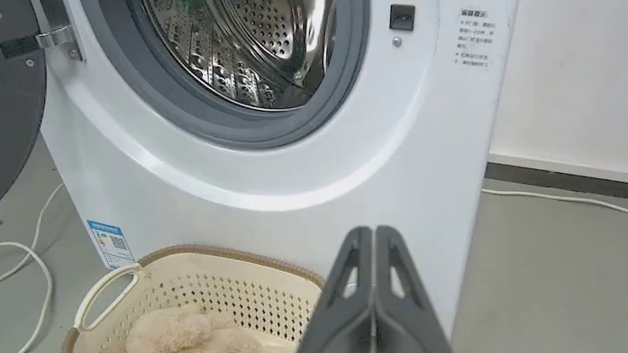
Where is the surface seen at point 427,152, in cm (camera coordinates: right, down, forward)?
(11.6, -2.5, 44.8)

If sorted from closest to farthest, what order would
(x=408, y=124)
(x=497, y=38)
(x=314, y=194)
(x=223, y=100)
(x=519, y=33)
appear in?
(x=497, y=38) → (x=408, y=124) → (x=314, y=194) → (x=223, y=100) → (x=519, y=33)

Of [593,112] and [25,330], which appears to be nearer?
[25,330]

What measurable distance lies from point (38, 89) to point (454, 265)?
53.2 cm

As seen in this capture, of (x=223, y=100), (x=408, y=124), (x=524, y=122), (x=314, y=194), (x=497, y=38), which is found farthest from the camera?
(x=524, y=122)

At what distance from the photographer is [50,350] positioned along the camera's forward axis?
0.709 metres

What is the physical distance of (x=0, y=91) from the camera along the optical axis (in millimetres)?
533

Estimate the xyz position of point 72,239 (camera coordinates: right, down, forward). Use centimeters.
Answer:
(-49.0, 12.9, 94.8)

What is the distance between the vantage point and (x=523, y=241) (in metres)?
0.842

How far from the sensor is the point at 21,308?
2.610 ft

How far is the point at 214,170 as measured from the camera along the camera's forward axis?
1.979 feet

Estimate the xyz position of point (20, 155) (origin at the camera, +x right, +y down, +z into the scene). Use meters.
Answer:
(-0.350, -0.024, 0.569)

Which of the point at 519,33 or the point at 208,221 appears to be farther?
the point at 519,33

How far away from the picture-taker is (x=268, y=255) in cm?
62.7

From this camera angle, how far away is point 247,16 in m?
0.853

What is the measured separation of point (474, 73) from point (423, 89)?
54mm

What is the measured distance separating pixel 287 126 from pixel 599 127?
71.1cm

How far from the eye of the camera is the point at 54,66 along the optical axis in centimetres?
59.8

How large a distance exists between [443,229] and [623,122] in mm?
623

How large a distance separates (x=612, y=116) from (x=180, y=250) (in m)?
0.850

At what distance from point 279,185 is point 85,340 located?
30.4 cm

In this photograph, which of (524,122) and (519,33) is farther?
(524,122)

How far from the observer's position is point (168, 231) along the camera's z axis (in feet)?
2.253
